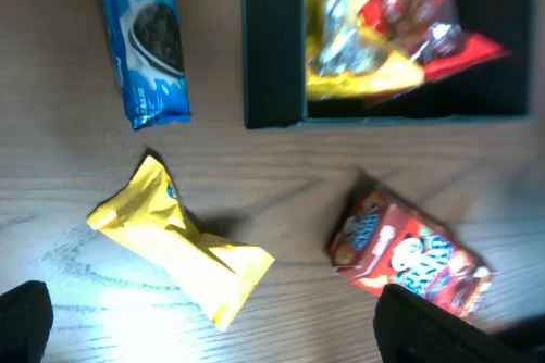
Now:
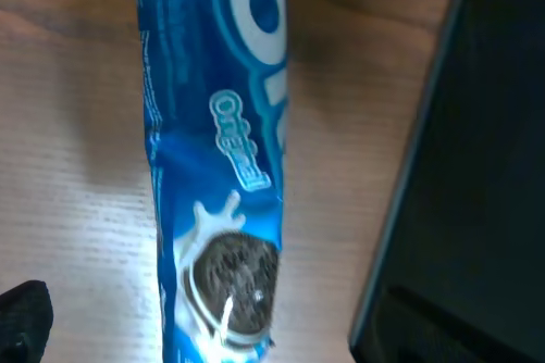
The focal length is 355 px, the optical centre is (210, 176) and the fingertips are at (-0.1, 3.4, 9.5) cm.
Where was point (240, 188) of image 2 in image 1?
out of view
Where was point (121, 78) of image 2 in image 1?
out of view
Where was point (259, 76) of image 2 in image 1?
out of view
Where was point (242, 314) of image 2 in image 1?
[165, 52]
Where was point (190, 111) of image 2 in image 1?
out of view
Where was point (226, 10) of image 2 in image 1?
out of view
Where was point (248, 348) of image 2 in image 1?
[174, 76]
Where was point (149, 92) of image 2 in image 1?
out of view
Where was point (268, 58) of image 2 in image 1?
out of view
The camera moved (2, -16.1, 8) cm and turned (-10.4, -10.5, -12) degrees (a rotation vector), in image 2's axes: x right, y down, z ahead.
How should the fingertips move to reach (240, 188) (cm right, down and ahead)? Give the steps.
Match in image 1: out of view, so can't triangulate
Depth ≈ 10.8 cm
Right of the camera = (x − centre x) × depth ÷ focal length = (240 − 210) × 10.8 ÷ 355 = 0.9 cm
Down from the camera = (y − centre y) × depth ÷ focal length = (188 − 176) × 10.8 ÷ 355 = 0.4 cm
From the fingertips = (right, down, depth) − fingertips = (0.9, 0.4, 10.8) − (-0.1, 3.4, 9.5) = (1.0, -3.0, 1.3) cm
Between the fingers? no
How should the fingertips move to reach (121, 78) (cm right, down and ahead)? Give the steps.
Match in image 1: out of view, so can't triangulate
Depth ≈ 13.1 cm
Right of the camera = (x − centre x) × depth ÷ focal length = (121 − 210) × 13.1 ÷ 355 = -3.3 cm
Down from the camera = (y − centre y) × depth ÷ focal length = (78 − 176) × 13.1 ÷ 355 = -3.6 cm
From the fingertips = (right, down, depth) − fingertips = (-3.3, -3.6, 13.1) − (-0.1, 3.4, 9.5) = (-3.2, -7.0, 3.6) cm
Between the fingers? no
